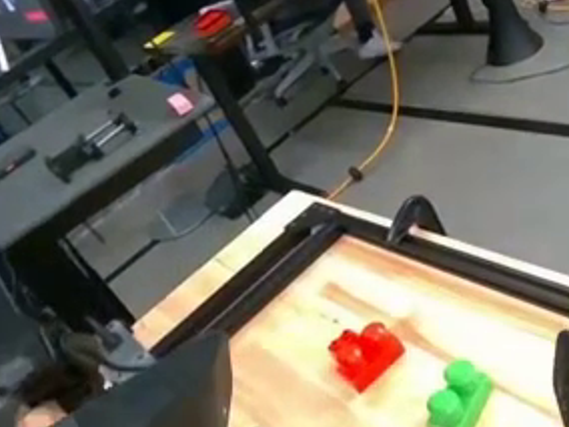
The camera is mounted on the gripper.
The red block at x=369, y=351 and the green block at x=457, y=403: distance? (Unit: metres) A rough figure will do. 0.12 metres.
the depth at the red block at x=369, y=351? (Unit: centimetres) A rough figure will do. 63 centimetres.
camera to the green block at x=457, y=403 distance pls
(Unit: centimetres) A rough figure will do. 53 centimetres.
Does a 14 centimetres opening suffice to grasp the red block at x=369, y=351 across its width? Yep.
